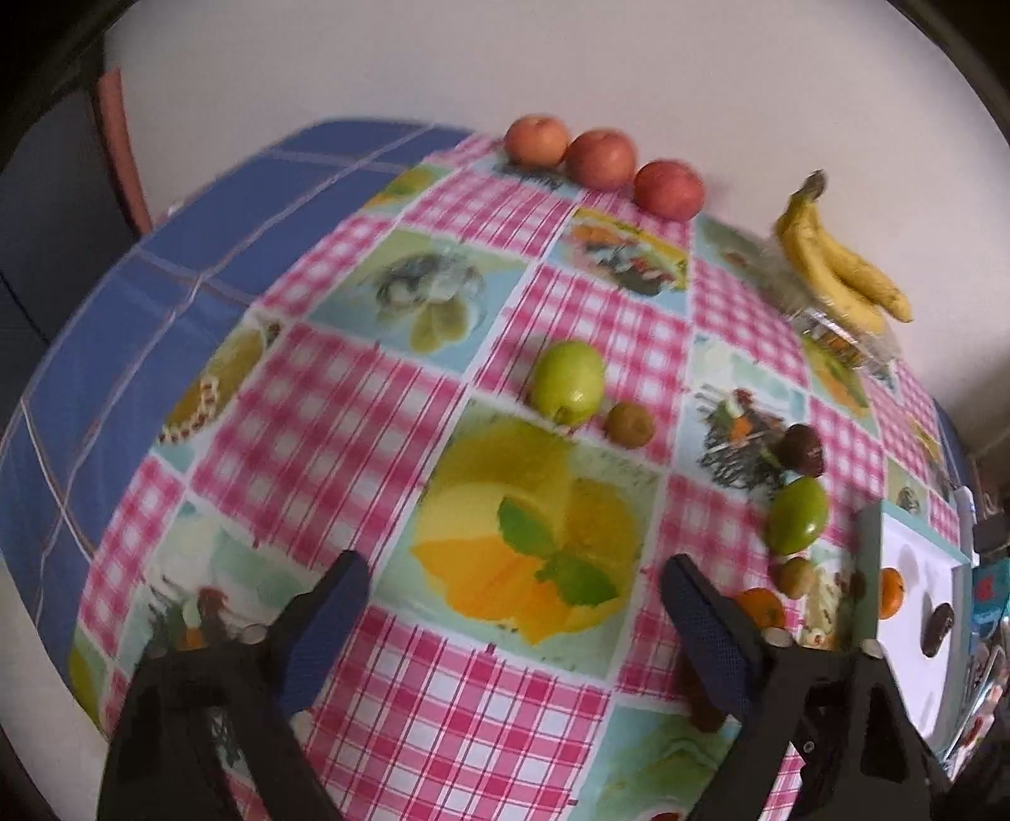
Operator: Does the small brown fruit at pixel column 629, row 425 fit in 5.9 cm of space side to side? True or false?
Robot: true
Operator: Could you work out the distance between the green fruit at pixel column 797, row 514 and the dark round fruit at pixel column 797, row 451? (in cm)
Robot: 5.1 cm
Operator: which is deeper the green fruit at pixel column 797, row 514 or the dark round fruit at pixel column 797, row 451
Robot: the dark round fruit
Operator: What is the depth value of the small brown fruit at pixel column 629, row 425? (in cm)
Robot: 19.1 cm
